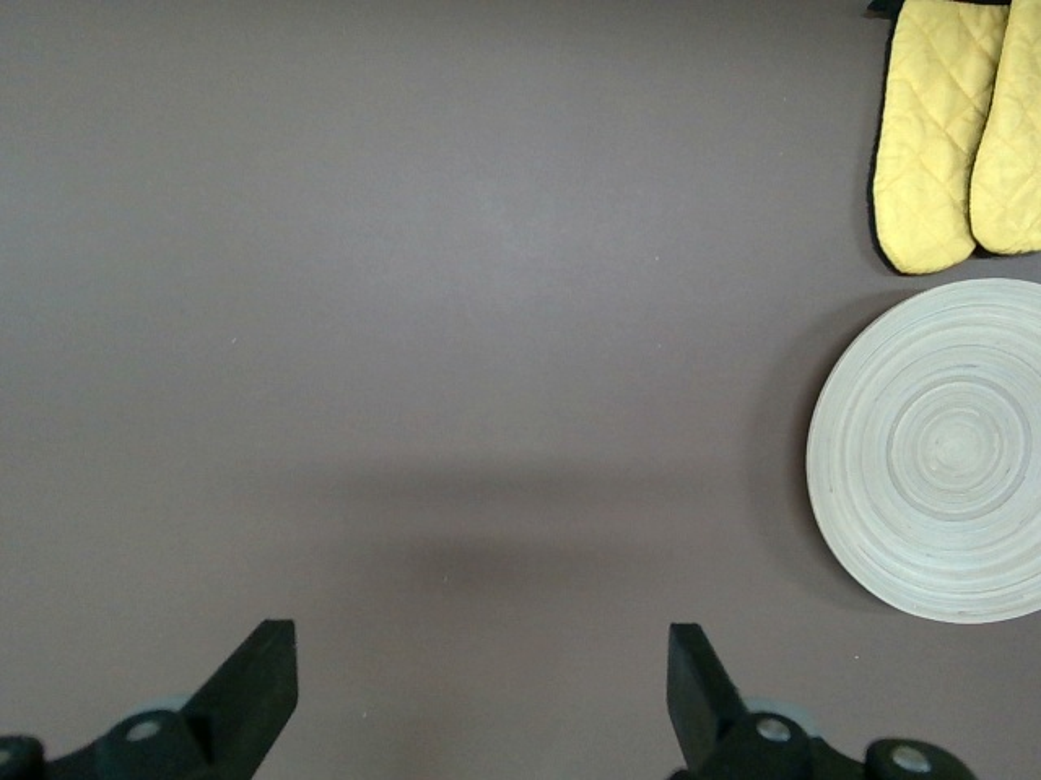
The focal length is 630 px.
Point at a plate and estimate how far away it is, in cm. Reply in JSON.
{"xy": [923, 450], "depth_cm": 54.9}
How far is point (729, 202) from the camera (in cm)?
54.0
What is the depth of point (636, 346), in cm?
55.1
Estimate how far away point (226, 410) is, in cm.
55.2
